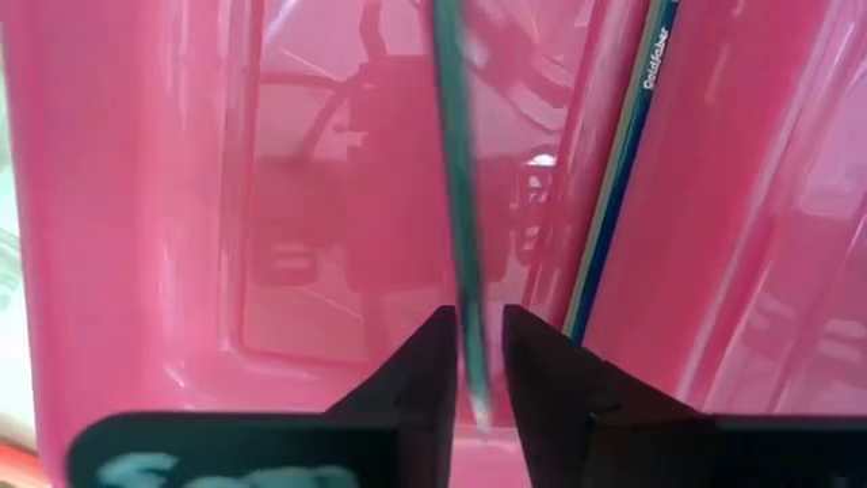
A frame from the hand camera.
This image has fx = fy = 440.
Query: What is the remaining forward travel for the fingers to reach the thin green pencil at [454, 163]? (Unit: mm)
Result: 22
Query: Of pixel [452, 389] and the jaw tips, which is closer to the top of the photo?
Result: the jaw tips
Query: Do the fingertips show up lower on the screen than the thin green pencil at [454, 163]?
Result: yes
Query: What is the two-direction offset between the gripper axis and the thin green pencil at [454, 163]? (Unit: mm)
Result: left by 6 and up by 35
